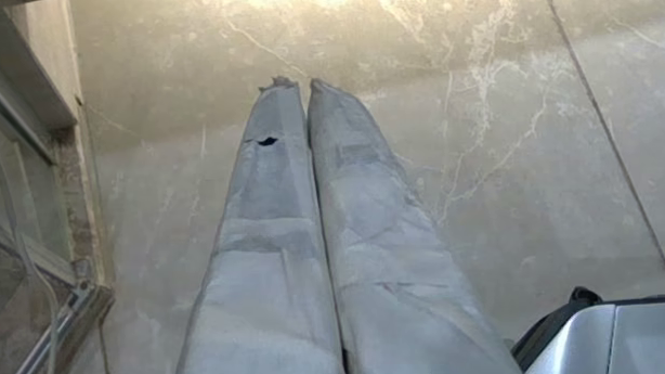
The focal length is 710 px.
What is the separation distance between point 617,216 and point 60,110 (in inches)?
23.67

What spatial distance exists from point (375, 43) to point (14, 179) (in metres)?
0.451

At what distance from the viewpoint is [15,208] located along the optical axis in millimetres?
537

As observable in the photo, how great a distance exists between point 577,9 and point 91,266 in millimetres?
639

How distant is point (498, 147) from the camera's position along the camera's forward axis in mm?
820

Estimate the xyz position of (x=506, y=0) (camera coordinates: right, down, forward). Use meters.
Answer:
(0.207, -0.227, 0.878)

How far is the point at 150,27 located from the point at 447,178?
390 millimetres

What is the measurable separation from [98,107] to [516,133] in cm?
47.7

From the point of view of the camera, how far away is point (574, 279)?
0.783 m

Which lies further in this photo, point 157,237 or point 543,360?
point 157,237

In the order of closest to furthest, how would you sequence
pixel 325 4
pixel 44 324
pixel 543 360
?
pixel 543 360
pixel 44 324
pixel 325 4

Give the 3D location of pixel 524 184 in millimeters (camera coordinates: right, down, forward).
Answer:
(206, -4, 809)

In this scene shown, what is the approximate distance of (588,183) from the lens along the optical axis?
2.677ft

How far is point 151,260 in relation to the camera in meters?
0.743

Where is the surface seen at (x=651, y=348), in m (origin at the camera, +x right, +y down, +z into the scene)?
(0.212, 0.108, 0.515)

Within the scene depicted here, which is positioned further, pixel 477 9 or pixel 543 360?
pixel 477 9

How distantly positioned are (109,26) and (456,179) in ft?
1.452

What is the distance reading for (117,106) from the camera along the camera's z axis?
2.590ft

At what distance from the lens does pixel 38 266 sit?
0.553 metres

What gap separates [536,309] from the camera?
769 mm

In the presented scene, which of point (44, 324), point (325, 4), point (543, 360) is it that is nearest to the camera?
point (543, 360)

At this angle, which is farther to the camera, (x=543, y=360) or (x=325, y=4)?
(x=325, y=4)

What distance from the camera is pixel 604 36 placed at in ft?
2.865
